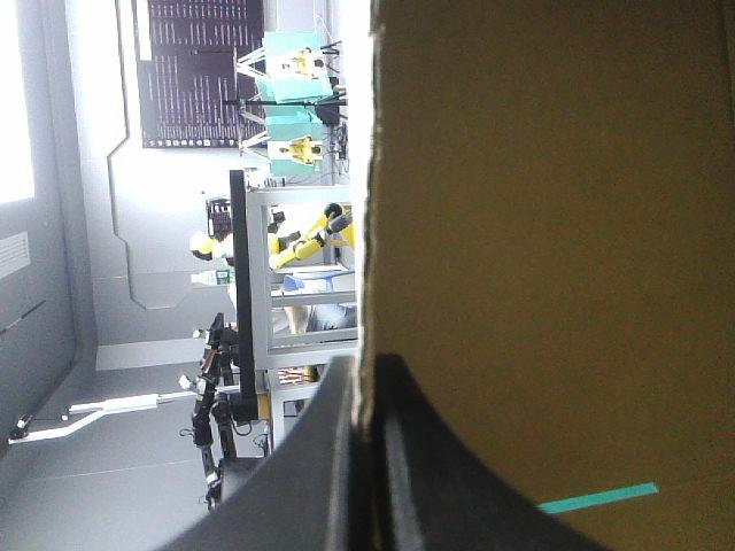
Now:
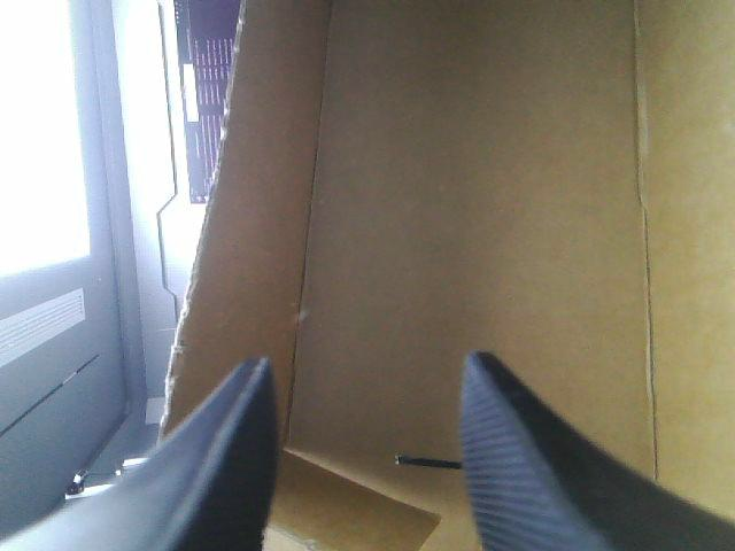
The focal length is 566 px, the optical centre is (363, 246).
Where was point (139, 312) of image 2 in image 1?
[89, 258]
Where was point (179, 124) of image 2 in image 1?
[131, 63]
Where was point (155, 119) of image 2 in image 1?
[105, 54]
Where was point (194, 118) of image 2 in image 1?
[147, 57]
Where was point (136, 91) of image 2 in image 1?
[84, 22]
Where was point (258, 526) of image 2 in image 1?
on the gripper
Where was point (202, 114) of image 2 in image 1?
[156, 53]
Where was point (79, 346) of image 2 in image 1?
[24, 291]
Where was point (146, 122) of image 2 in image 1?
[95, 56]
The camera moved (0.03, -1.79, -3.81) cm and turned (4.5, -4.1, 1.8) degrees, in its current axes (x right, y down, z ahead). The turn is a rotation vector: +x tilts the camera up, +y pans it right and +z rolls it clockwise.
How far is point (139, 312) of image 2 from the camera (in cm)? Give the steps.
Same point in image 1: (89, 258)
Lens distortion: small
Corrected for the turn = (89, 258) rotated by (-4.5, 4.1, -1.8) degrees = (137, 309)
Shift in y = 309 - 312 = -3 px, too small to triangulate
Depth by eye ≈ 466.3 cm
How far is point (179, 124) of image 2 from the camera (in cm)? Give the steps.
Same point in image 1: (131, 63)
Lens distortion: small
Corrected for the turn = (131, 63) rotated by (-4.5, 4.1, -1.8) degrees = (177, 121)
Shift in y = 121 - 124 = -3 px, too small to triangulate
Depth by eye ≈ 439.4 cm
